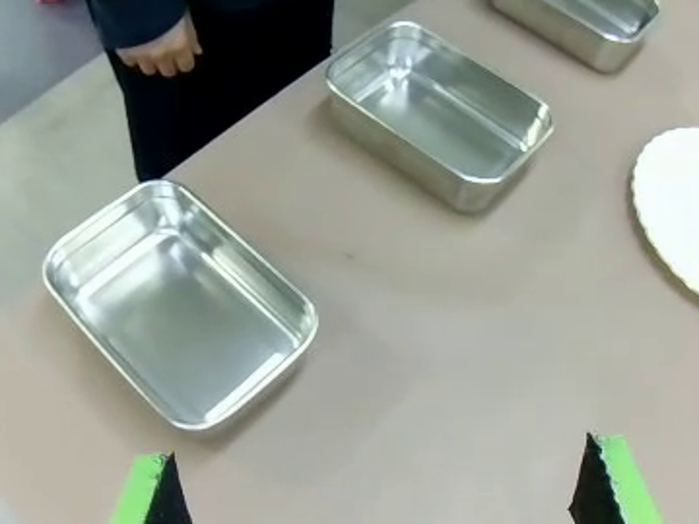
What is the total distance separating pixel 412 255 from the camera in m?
0.57

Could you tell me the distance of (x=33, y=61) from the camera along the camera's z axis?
6.235ft

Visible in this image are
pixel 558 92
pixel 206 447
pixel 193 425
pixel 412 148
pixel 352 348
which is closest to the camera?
pixel 193 425

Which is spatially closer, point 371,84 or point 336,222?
point 336,222

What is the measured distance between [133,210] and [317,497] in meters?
0.25

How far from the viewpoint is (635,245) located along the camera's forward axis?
598 millimetres

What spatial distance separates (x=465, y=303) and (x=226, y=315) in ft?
0.61

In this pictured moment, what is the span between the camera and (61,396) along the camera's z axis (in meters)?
0.47

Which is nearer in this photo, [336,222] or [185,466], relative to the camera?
[185,466]

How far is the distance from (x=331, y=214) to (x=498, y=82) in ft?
0.65

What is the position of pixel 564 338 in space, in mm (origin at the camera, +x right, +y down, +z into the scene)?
(171, 60, 541)

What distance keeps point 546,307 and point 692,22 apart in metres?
0.51

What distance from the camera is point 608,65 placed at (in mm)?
707

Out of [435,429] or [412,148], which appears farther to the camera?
[412,148]

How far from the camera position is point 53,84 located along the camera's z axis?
6.056ft

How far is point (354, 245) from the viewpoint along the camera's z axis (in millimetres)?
569

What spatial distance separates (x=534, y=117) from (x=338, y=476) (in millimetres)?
356

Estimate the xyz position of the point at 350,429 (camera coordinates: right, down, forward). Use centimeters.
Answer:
(0.1, 11.8, 48.5)

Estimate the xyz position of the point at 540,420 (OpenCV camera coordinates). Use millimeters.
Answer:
(143, 116, 501)

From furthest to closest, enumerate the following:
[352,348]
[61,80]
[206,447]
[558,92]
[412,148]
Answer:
[61,80] > [558,92] > [412,148] > [352,348] > [206,447]

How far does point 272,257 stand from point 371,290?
0.270 feet

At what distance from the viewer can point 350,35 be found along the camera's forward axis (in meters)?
2.02

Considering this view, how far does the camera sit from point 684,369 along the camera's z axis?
534 millimetres
